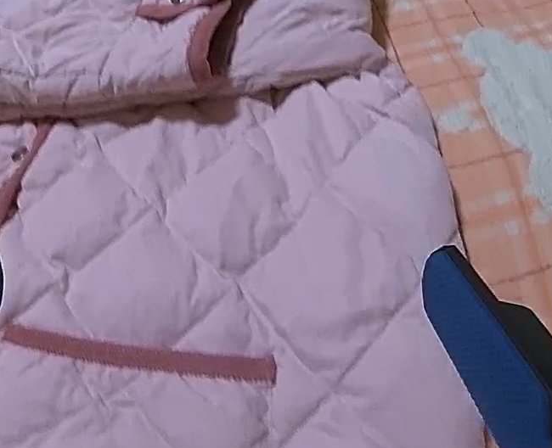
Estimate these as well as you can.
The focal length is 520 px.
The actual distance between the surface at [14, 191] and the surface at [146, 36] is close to 5.6 inches.
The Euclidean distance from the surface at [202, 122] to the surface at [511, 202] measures 7.8 inches.
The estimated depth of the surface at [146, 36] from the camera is 13.2 inches.
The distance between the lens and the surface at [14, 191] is 12.3 inches.
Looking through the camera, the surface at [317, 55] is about 12.9 inches away.
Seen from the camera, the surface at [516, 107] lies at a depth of 12.6 inches.
